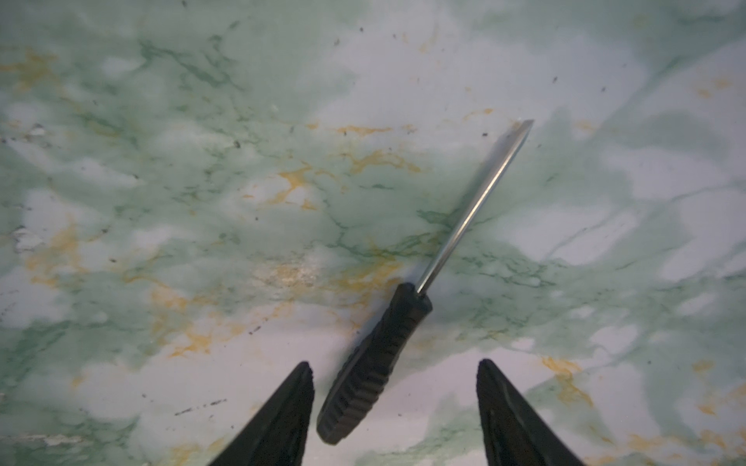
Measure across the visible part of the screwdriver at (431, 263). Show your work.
True span ≈ 14.1 cm
Edges: (324, 441), (512, 132)
Span in pixels = √((512 − 324)² + (441 − 132)²) = 362 px
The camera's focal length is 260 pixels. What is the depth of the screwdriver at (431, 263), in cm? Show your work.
Distance from the camera = focal length × true span ÷ span in pixels = 260 × 14.1 ÷ 362 = 10.1 cm
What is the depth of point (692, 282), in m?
0.115
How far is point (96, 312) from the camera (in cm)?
11.2
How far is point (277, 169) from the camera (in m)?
0.096
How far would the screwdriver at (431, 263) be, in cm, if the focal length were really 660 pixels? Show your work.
Distance from the camera = focal length × true span ÷ span in pixels = 660 × 14.1 ÷ 362 = 25.7 cm
